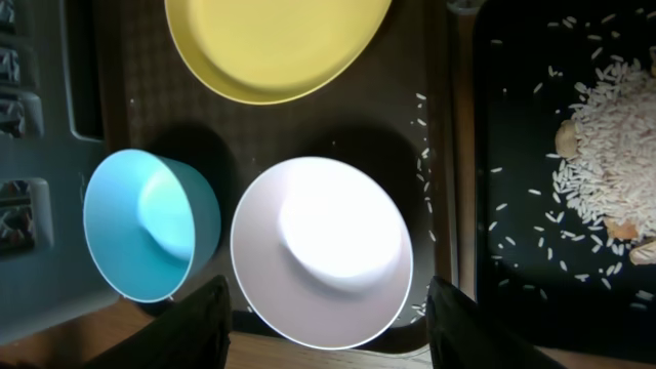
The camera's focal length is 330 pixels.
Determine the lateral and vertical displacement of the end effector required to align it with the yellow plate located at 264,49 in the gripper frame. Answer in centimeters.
To line the gripper up with the yellow plate located at 264,49 in its own frame, it should move 4.7cm to the left and 5.9cm up.

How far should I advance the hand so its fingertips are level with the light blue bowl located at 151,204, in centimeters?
19.6cm from the fingertips.

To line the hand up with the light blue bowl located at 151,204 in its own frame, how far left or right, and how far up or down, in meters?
To line the gripper up with the light blue bowl located at 151,204 in its own frame, it should move 0.161m to the left and 0.073m down.

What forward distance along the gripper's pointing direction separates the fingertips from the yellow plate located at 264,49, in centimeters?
Still 20.2cm.

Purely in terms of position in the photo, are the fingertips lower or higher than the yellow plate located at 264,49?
In the photo, the fingertips appear lower than the yellow plate located at 264,49.

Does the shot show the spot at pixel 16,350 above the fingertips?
No.

